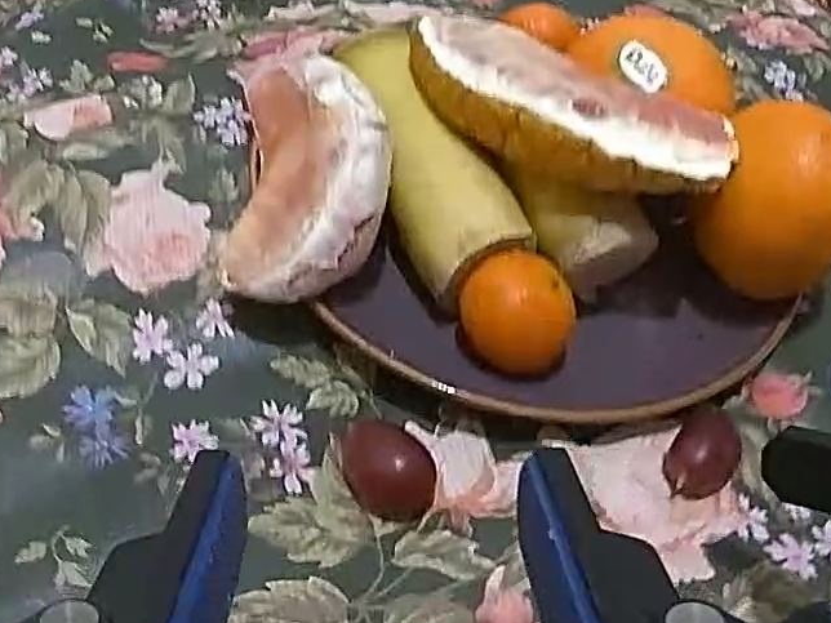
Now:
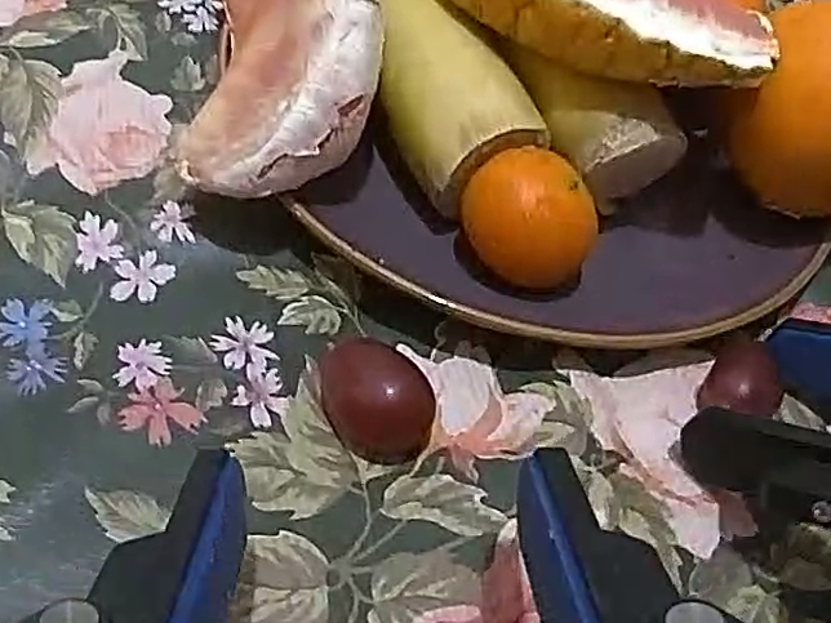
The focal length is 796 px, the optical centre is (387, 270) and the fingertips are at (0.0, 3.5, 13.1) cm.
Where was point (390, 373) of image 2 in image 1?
[399, 447]
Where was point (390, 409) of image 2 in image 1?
[399, 476]
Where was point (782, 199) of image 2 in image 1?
[745, 284]
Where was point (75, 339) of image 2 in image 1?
[135, 421]
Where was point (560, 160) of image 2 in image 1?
[544, 262]
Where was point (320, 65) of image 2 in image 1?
[337, 188]
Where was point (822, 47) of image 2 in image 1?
[775, 149]
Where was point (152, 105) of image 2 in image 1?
[193, 213]
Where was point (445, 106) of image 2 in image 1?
[445, 223]
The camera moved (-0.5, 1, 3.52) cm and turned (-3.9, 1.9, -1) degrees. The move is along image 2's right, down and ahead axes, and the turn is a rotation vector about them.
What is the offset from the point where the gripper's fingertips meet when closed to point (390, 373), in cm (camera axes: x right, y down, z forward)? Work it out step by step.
In image 1: (399, 447)
Lens distortion: small
Corrected for the turn = (399, 447) rotated by (3.9, -1.9, 1) degrees = (370, 391)
Shift in x = 370 - 390 = -20 px
Pixels from centre = 370 - 387 = -17 px
Depth = (focal length × move right - pixels from centre × move ahead) / shift = (796 × (-0.5) - (-17) × 3.52) / (-20) = (-398 - (-59.84)) / (-20) = -338.16 / (-20) = 16.9 cm
Right of the camera = (x - centre x) × depth / focal length = (390 - 387) × 16.9 / 796 = 0.1 cm
Down from the camera = (y - centre y) × depth / focal length = (373 - 270) × 16.9 / 796 = 2.2 cm
Offset = (right, down, depth) - fingertips = (0.1, 2.2, 16.9) - (0.0, 3.5, 13.1) = (0.1, -1.3, 3.8) cm
If I closed now, would that point be between the fingertips? no
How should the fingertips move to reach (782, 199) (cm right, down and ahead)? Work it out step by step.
In image 1: (745, 284)
Lens distortion: too large to triangulate
Depth ≈ 19.6 cm
Right of the camera ≈ 10.7 cm
Down from the camera ≈ -1.9 cm
Offset = (right, down, depth) - fingertips = (10.7, -1.9, 19.6) - (0.0, 3.5, 13.1) = (10.7, -5.4, 6.5) cm
If I closed now, would that point be between the fingertips? no
